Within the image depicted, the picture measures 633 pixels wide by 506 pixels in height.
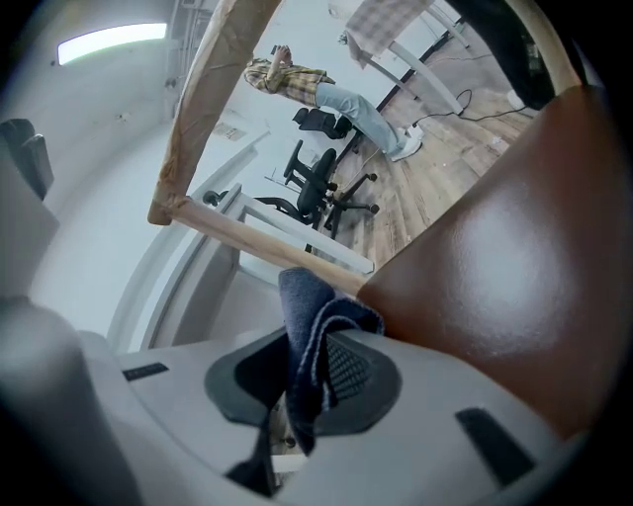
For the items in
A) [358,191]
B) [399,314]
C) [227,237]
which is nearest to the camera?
[399,314]

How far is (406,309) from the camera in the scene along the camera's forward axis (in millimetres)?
103

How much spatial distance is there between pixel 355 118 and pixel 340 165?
1.73 meters

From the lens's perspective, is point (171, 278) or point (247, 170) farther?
point (247, 170)

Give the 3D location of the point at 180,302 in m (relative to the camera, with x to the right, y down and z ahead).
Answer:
(-0.349, 0.137, 0.318)

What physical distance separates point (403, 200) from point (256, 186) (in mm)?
1667

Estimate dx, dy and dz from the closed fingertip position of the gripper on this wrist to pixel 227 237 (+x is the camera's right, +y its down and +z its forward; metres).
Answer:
(-0.071, -0.067, 0.025)

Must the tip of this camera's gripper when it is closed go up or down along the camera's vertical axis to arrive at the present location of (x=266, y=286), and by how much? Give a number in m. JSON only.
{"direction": "down", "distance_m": 0.269}

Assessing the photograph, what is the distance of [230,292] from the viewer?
119.6 centimetres

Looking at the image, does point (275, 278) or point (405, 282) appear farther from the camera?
point (275, 278)

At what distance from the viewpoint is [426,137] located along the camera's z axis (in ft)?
2.13

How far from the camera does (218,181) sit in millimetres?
1526

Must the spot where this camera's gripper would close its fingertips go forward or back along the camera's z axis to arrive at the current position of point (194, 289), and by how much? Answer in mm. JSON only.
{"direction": "forward", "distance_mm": 246}

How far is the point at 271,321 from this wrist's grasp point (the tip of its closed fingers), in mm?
1343

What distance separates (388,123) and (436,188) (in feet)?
1.92

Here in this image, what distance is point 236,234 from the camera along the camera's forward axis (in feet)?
0.44

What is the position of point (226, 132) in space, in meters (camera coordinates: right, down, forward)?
(-1.270, -1.828, 1.753)

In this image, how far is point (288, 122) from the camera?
206.1 cm

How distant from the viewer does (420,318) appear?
0.291 ft

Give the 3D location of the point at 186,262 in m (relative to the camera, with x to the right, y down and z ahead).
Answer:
(-0.343, 0.029, 0.346)

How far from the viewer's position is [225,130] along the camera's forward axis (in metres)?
1.75

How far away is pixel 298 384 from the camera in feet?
0.26

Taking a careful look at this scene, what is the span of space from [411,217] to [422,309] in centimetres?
68.6

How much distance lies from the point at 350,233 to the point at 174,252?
1.52 metres

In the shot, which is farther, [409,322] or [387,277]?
[387,277]

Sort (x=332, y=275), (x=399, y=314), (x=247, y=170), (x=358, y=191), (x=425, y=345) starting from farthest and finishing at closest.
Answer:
(x=247, y=170), (x=358, y=191), (x=332, y=275), (x=399, y=314), (x=425, y=345)

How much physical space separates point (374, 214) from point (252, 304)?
47.90 inches
